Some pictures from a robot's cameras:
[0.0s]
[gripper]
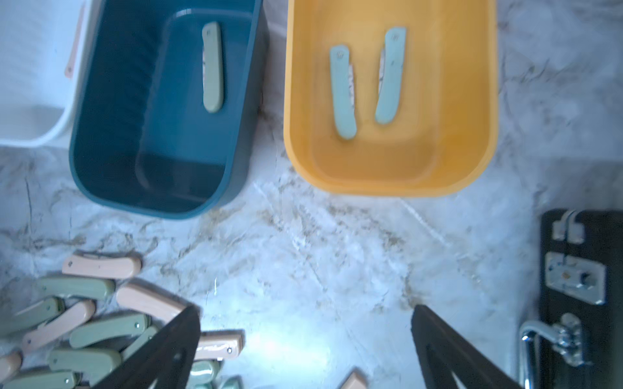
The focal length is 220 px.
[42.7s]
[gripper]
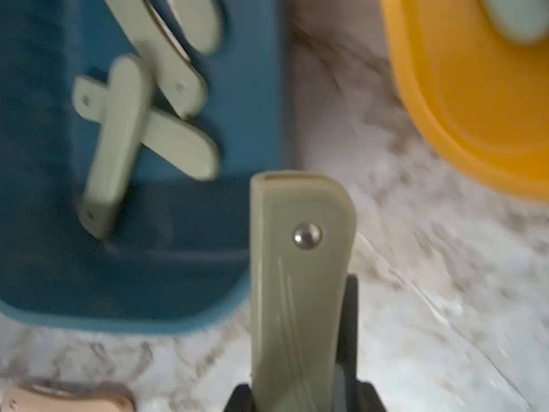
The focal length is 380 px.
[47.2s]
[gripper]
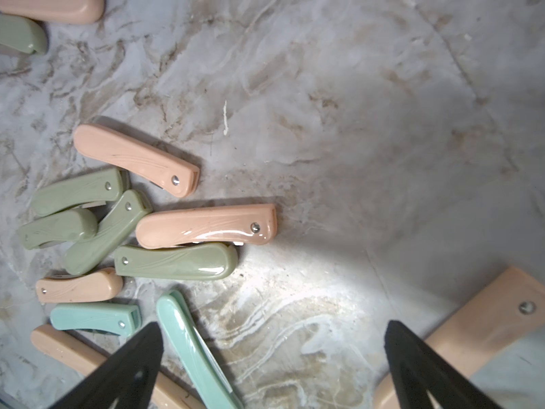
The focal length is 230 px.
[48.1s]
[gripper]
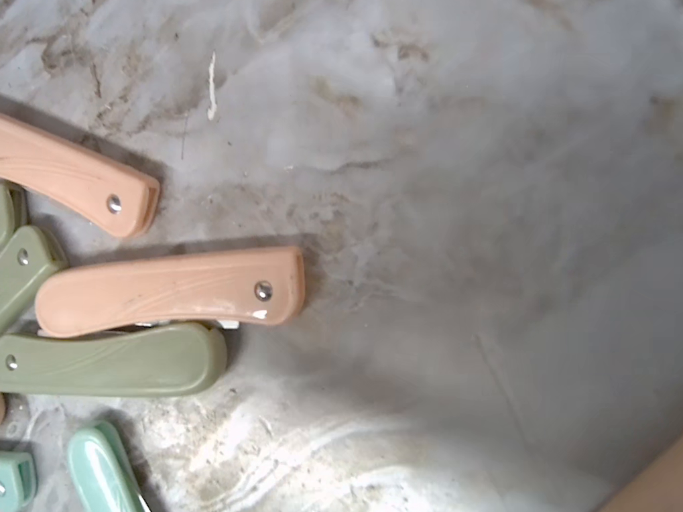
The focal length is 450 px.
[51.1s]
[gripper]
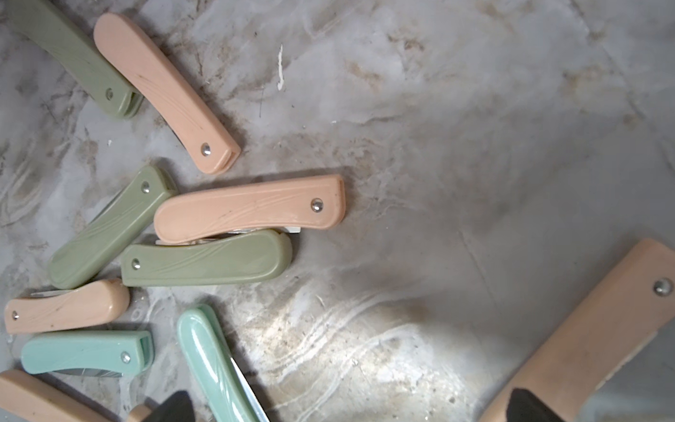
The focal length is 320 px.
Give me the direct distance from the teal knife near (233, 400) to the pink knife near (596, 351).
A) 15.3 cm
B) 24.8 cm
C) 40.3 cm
A
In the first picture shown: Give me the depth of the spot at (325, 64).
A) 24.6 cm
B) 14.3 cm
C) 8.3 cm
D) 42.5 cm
A
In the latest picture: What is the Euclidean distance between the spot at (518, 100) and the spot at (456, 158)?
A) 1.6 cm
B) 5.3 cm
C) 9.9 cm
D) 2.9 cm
D
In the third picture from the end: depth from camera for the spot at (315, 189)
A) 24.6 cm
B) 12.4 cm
B
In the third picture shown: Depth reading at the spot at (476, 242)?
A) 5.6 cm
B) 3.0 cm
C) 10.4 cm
C
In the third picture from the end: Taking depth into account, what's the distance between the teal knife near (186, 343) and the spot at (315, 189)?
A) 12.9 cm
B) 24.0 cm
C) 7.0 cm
A
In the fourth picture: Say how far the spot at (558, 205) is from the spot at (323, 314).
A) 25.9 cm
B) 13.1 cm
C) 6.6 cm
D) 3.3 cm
C
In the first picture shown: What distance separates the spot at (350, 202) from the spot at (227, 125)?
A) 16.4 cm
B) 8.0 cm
A
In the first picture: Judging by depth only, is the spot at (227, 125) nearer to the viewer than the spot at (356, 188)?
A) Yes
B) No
B
